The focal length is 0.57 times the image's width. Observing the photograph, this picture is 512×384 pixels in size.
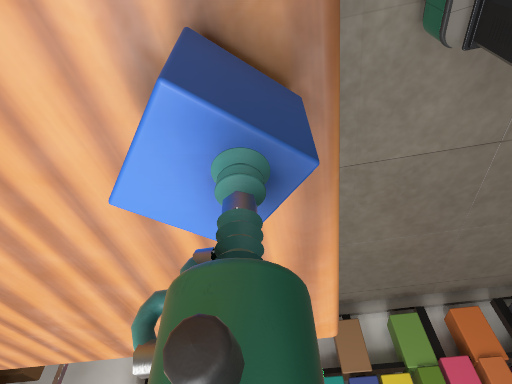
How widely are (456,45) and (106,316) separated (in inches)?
38.98

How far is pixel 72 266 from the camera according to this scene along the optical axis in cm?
30.6

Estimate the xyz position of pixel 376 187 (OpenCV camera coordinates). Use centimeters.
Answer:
(57.3, -2.1, 142.1)

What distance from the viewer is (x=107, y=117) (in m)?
0.19

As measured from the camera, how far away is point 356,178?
54.25 inches

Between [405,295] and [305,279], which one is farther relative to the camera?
[405,295]

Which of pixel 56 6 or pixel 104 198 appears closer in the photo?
pixel 56 6

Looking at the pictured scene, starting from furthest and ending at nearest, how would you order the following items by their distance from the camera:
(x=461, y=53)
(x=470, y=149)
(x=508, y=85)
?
(x=470, y=149) → (x=508, y=85) → (x=461, y=53)

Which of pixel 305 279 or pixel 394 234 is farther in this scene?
pixel 394 234

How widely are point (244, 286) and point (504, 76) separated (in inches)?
55.00

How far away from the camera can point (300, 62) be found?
170 mm

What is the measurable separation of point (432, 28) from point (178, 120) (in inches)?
38.94

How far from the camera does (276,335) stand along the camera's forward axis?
2.37 inches

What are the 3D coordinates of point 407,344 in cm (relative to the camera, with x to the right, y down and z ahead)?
(93.6, 94.2, 184.6)

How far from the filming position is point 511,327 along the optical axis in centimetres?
186.6

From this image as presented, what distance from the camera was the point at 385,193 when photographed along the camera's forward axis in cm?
145.1

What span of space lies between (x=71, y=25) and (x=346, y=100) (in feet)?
3.53

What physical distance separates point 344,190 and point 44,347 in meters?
1.25

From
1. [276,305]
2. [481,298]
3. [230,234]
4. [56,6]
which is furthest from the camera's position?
[481,298]

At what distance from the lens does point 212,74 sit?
4.76 inches

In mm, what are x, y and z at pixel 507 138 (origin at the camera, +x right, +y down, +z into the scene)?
(1048, -223, 1245)

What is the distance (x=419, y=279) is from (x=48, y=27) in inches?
92.35

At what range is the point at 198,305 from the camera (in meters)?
0.06
